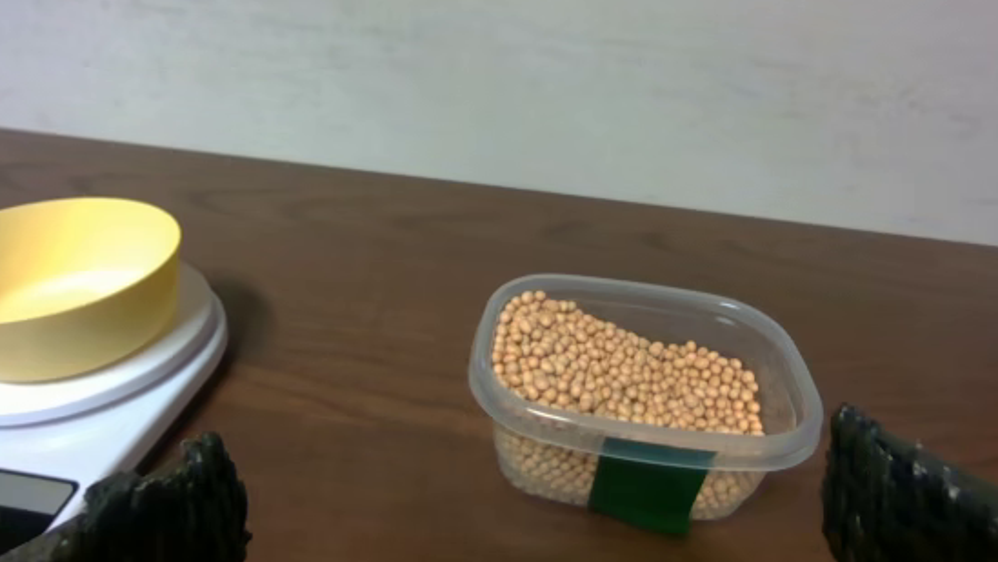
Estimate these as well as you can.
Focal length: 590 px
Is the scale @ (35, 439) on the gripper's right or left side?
It's left for the scale.
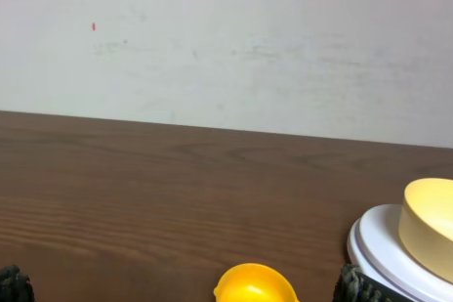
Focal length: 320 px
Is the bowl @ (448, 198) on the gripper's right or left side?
It's right for the bowl @ (448, 198).
